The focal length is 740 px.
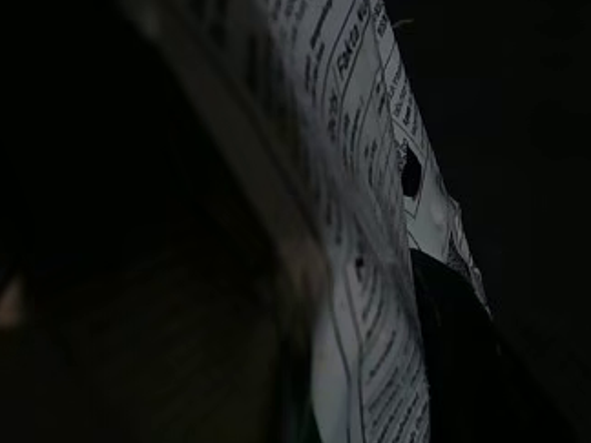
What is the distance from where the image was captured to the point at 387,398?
67 millimetres

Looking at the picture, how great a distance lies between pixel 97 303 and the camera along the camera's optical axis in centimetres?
6.0

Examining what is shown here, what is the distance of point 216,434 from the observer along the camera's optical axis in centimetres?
6.8

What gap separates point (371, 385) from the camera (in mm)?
66

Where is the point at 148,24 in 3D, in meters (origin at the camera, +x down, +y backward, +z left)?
(-0.016, -0.058, 0.012)

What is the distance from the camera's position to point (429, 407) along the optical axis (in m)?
0.072

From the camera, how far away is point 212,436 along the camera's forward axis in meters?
0.067

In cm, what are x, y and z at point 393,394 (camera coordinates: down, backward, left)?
(1.5, -6.8, -0.9)

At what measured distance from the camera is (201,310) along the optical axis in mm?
65

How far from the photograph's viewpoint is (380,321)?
0.221 ft

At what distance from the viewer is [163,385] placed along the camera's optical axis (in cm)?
6.5
